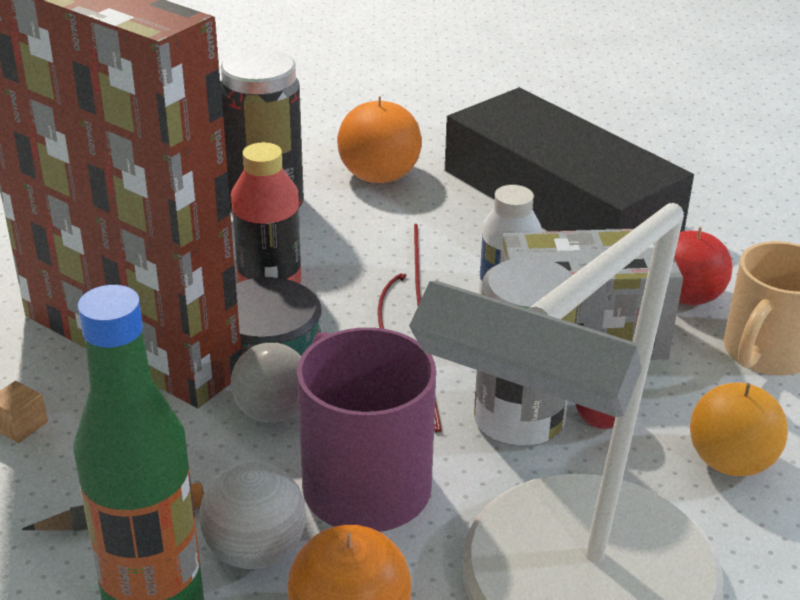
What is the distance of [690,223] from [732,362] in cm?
20.0

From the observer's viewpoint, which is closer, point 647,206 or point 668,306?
point 668,306

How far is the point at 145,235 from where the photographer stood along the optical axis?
851 millimetres

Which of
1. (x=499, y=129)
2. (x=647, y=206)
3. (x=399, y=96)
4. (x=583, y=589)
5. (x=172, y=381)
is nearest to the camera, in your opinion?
(x=583, y=589)

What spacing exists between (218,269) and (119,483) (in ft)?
0.801

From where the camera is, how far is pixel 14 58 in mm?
844

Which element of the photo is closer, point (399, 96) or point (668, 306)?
point (668, 306)

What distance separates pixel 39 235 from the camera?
0.933 m

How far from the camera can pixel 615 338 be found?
0.490 m

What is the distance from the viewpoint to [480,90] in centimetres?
134.0

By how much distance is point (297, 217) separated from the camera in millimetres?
1009

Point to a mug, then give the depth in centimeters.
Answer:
(766, 309), 91.2 centimeters

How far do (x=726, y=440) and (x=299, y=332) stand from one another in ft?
1.041

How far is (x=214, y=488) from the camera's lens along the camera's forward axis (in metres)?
0.769

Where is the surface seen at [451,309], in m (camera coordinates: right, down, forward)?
(0.021, 0.004, 0.512)

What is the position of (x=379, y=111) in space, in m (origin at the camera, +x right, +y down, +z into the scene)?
(-0.019, -0.171, 1.143)

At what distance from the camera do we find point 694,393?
0.938 m

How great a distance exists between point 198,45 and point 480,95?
0.595 meters
